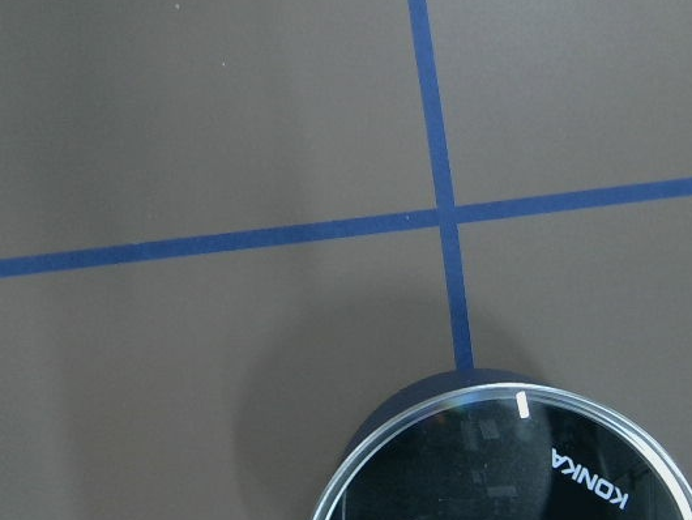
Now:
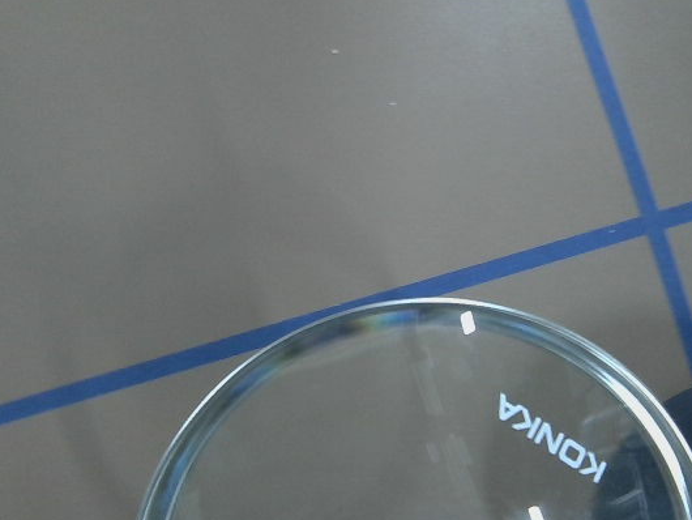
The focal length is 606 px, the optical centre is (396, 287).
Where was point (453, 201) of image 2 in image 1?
[266, 165]
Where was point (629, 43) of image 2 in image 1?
[455, 46]
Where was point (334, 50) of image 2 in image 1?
[179, 6]
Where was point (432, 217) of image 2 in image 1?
[244, 177]
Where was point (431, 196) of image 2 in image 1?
[246, 157]
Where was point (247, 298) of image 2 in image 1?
[62, 222]
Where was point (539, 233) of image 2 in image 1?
[340, 208]
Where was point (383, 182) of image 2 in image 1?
[204, 136]
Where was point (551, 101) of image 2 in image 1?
[372, 88]
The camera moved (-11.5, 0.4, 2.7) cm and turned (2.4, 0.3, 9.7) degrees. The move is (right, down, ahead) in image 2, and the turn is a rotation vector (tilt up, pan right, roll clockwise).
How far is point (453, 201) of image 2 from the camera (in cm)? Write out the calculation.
In image 1: (266, 165)
Lens distortion: small
Corrected for the turn = (266, 165) rotated by (-2.4, -0.3, -9.7) degrees = (247, 215)
Disparity in x = 247 - 453 = -206 px
Pixels from centre = 247 - 396 = -149 px
Depth = (focal length · move right - pixels from centre · move ahead) / disparity = (606 · (-11.5) - (-149) · 2.7) / (-206) = (-6969 - (-402.3)) / (-206) = -6566.7 / (-206) = 31.9 cm
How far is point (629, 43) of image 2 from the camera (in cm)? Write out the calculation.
In image 1: (455, 46)
Lens distortion: small
Corrected for the turn = (455, 46) rotated by (-2.4, -0.3, -9.7) degrees = (412, 69)
Disparity in x = 412 - 629 = -217 px
Pixels from centre = 412 - 396 = 16 px
Depth = (focal length · move right - pixels from centre · move ahead) / disparity = (606 · (-11.5) - 16 · 2.7) / (-217) = (-6969 - 43.2) / (-217) = -7012.2 / (-217) = 32.3 cm
